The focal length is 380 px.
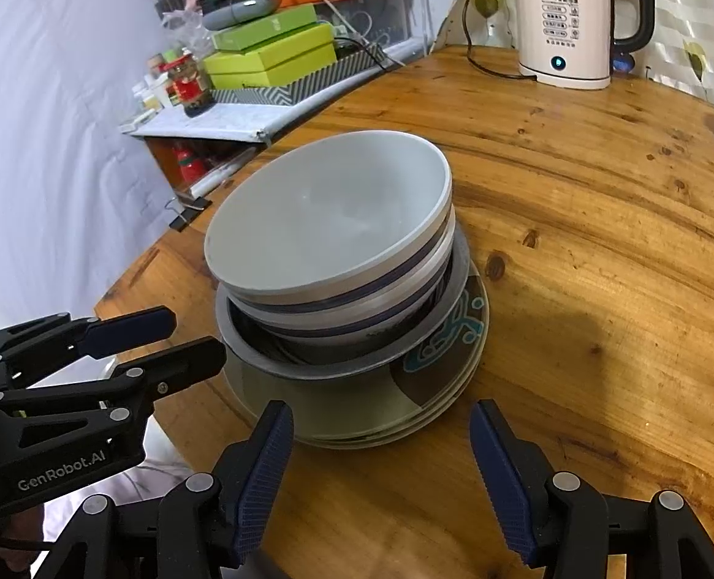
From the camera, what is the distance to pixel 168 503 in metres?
0.064

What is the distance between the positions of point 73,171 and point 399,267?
3.748 feet

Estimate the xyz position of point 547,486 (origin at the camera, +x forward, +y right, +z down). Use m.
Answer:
(0.065, 0.040, 0.042)

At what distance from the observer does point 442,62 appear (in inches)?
21.21

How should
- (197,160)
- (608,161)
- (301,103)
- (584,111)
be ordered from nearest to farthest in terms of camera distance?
(608,161) < (584,111) < (301,103) < (197,160)

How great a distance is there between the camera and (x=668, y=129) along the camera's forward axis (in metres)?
0.306

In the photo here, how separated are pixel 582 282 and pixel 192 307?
0.290 meters

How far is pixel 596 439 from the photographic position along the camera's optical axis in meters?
0.149

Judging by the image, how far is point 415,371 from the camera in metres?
0.169

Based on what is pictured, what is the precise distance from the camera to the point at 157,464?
1.547 feet

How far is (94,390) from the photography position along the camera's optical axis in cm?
10.6

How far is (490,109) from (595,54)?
195mm

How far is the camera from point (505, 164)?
308 millimetres

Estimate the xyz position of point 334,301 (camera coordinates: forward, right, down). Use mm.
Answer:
(128, -8, 4)

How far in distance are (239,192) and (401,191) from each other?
0.272ft

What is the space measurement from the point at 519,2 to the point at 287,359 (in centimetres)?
54.1

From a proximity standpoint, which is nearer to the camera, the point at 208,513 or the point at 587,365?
the point at 208,513

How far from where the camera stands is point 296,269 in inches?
7.14

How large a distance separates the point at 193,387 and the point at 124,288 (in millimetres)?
180

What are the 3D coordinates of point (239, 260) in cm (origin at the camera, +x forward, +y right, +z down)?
(16.5, -5.3, -1.3)

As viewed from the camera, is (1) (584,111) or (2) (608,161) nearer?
(2) (608,161)

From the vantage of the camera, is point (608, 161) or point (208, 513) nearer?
point (208, 513)

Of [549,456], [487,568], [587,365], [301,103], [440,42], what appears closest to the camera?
[487,568]
